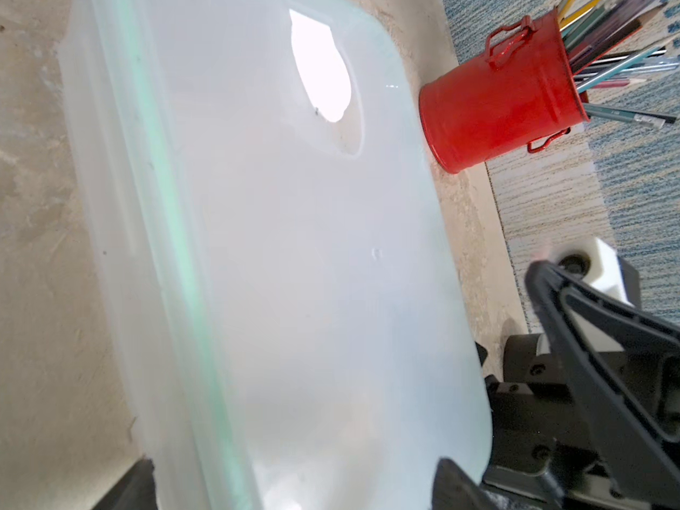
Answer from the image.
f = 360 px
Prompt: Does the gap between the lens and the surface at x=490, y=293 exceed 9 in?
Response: yes

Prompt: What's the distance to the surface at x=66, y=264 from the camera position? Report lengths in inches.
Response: 4.6

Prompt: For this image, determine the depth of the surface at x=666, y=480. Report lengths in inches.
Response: 5.5

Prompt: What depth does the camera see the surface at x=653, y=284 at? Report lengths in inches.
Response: 18.2

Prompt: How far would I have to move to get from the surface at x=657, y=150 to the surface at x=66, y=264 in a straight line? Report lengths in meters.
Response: 0.558

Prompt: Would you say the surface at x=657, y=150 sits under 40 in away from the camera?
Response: yes

